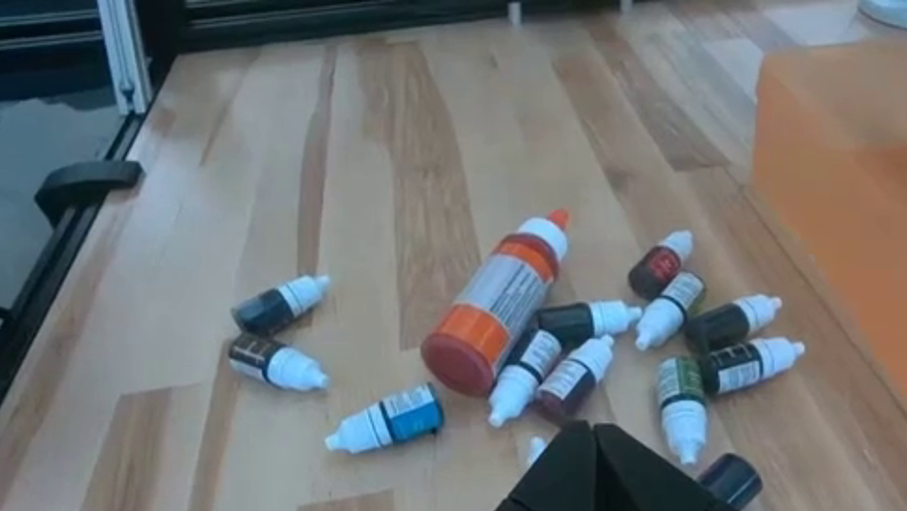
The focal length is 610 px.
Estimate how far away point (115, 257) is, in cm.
35.0
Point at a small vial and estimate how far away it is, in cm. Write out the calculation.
Position in the image: (262, 358)
Edge pixels: (231, 346), (329, 384)
Size in the image = √((329 − 231)² + (384 − 346)²) = 105 px
Actual size ≈ 4.9 cm
Depth = focal length × actual size ÷ size in the image = 610 × 4.9 ÷ 105 = 28.5 cm
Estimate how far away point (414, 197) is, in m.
0.378
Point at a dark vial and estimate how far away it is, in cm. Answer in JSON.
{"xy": [653, 272], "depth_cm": 29.9}
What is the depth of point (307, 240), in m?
0.354
